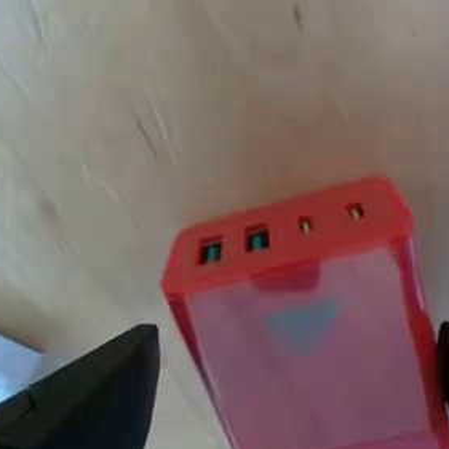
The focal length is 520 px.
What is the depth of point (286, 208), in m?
0.11
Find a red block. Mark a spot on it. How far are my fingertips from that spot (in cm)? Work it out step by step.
Where the fingertips would meet: at (307, 346), depth ≈ 10.9 cm
Red block: at (299, 305), depth ≈ 9.0 cm
Ahead = object depth - fingertip depth = 9.0 - 10.9 = -1.9 cm
Right of the fingertips ≈ -0.3 cm
Down from the fingertips ≈ -1.0 cm
Total distance = √(ahead² + right² + down²) = √((-1.9)² + (-0.3)² + (-1.0)²) = 2.2 cm
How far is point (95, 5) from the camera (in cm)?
9.2
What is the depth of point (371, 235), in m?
0.09
